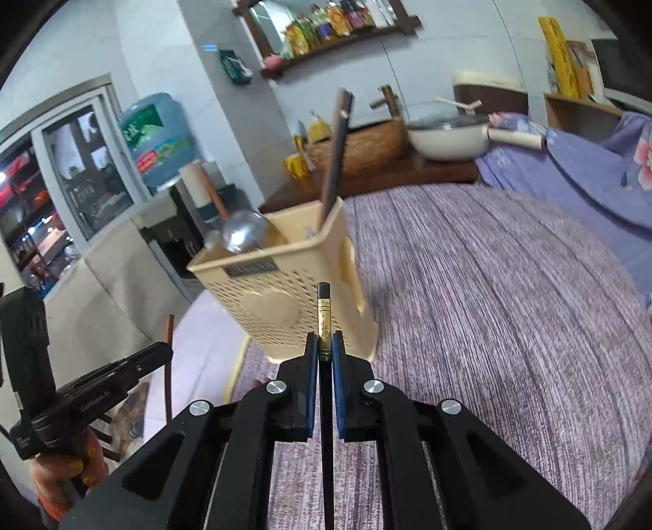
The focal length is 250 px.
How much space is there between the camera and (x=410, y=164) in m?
0.712

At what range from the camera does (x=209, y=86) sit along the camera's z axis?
26.65 inches

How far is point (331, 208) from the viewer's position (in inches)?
7.80

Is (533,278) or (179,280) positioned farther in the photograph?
(179,280)

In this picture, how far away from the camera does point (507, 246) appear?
0.949ft

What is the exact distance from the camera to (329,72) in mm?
858

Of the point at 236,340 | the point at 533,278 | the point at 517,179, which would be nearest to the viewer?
the point at 533,278

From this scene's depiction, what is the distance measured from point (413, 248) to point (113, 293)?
1114 mm

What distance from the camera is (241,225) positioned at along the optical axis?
0.217 metres

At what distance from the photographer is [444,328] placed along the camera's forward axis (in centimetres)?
24.0

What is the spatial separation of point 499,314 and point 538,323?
4.8 centimetres

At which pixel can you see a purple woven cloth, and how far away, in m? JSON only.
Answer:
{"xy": [489, 285], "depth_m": 0.254}

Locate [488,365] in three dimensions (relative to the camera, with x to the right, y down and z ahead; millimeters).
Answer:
(150, 83, 184)

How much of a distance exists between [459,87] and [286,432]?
1.006 m

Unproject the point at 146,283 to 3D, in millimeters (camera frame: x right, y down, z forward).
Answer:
(-811, 41, 925)

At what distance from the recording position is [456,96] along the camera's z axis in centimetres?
65.6

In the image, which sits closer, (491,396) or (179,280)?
(491,396)

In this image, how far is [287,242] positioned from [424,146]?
0.620 meters

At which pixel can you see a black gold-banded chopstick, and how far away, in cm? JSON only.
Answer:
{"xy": [324, 310], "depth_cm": 12.2}
